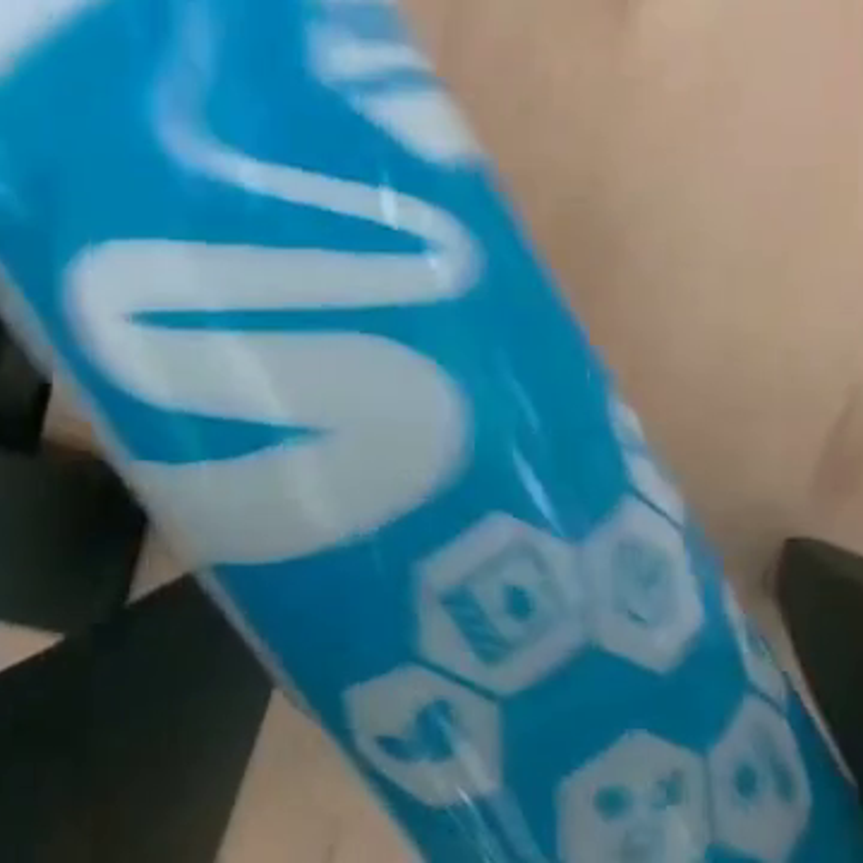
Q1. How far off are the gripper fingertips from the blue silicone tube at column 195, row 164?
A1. About 70 millimeters.

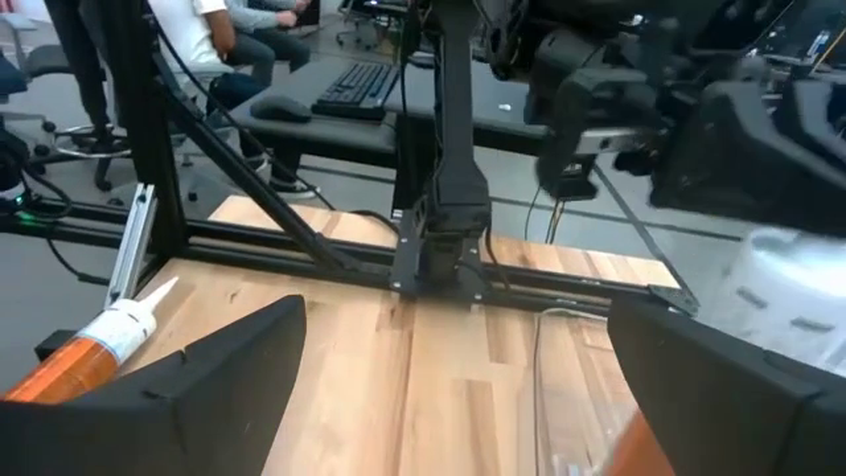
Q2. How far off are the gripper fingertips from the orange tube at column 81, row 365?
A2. About 421 millimeters.

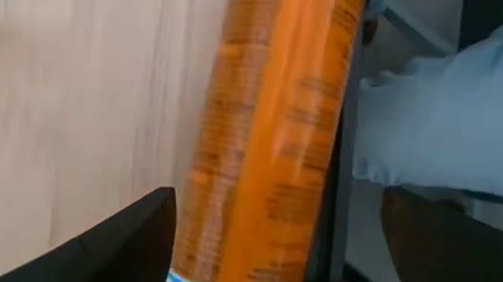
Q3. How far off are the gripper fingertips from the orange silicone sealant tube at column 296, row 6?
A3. About 61 millimeters.

